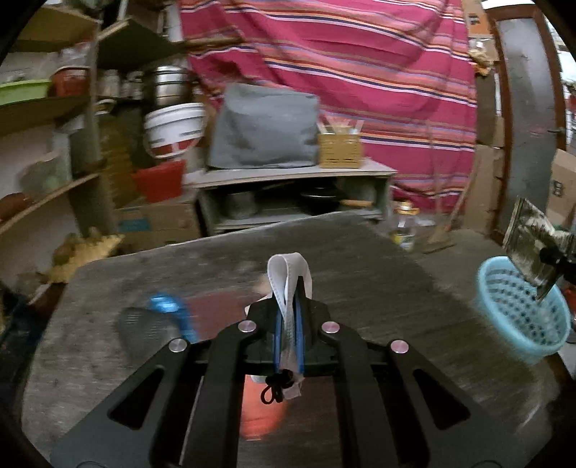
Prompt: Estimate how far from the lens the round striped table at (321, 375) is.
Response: Not in the image.

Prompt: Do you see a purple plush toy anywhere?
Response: No.

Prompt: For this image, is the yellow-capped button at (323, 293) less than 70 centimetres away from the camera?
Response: No yellow-capped button in view.

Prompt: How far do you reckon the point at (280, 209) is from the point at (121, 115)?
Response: 94.0 centimetres.

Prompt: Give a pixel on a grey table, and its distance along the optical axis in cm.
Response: (360, 274), 33.2 centimetres

